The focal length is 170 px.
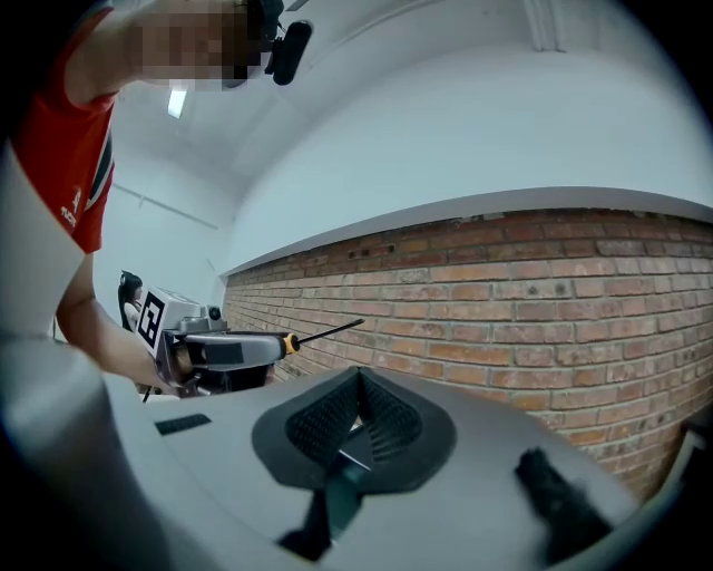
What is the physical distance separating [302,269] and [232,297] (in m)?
1.48

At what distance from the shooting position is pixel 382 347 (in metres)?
0.57

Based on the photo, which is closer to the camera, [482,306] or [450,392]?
[450,392]

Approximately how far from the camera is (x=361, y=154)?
693mm

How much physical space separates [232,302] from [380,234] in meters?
1.97

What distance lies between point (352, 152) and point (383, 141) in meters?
0.19

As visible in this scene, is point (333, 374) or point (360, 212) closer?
point (333, 374)

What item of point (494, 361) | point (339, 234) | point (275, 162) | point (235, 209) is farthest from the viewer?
point (235, 209)

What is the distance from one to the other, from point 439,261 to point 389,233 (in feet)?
0.79

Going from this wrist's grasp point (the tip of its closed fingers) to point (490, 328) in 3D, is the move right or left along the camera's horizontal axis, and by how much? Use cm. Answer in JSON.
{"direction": "right", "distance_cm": 37.5}

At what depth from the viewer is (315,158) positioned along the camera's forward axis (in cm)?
98.1

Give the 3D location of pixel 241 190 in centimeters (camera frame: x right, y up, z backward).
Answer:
(-198.1, 162.7, -230.9)

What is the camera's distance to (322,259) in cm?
87.9

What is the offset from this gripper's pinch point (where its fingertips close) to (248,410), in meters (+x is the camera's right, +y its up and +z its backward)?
(-0.032, 0.009, 0.061)

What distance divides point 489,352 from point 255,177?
11.289 ft

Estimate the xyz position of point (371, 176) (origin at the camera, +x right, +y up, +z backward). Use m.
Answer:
(0.056, 0.440, -0.610)

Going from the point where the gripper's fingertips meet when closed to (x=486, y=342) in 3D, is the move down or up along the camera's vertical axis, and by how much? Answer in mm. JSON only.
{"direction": "down", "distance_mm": 105}

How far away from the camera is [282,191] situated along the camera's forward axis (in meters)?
1.17

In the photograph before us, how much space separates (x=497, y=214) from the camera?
429 millimetres

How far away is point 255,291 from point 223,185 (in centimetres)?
224.3

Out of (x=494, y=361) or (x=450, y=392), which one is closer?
(x=450, y=392)

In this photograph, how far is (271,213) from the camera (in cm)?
117.4

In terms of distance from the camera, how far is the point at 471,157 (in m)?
0.39

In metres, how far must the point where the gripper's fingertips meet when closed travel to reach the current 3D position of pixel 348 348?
0.58

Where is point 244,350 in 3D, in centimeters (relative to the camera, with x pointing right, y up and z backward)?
(-10.4, -6.0, -13.3)

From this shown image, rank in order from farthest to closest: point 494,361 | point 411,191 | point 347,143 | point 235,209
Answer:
point 235,209, point 347,143, point 411,191, point 494,361

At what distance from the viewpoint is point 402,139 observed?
1.856 feet
